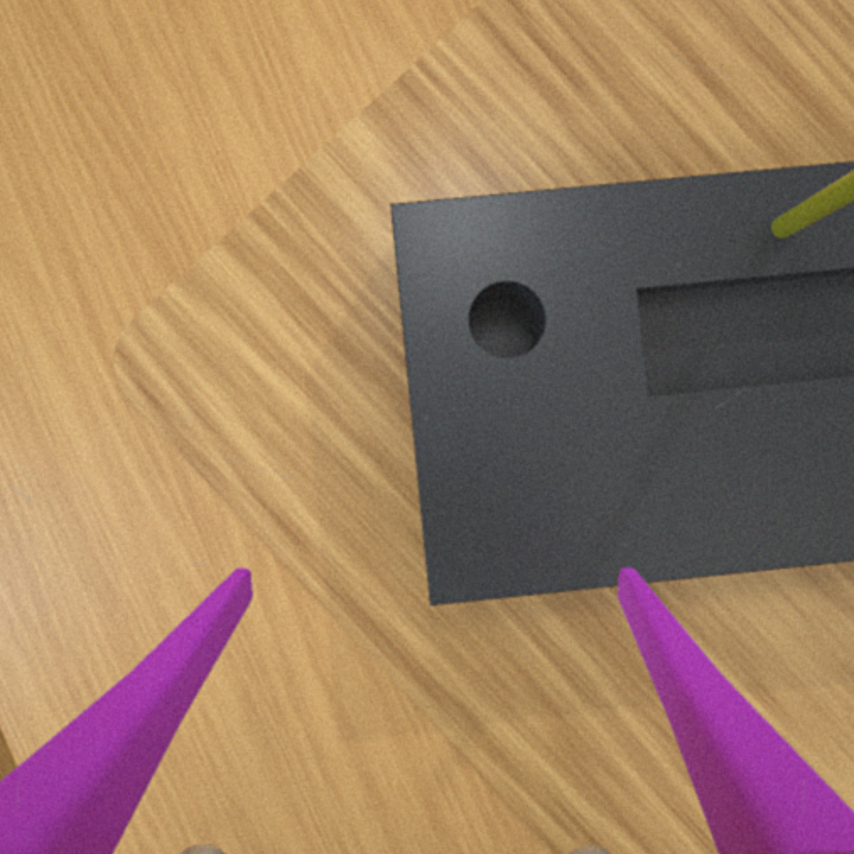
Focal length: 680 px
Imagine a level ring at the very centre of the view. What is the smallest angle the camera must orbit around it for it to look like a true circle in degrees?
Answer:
approx. 2°
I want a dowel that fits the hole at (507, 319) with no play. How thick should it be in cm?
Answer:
approx. 1.9 cm
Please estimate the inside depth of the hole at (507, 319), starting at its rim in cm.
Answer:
approx. 2.4 cm
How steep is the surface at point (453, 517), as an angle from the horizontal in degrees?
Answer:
approx. 0°
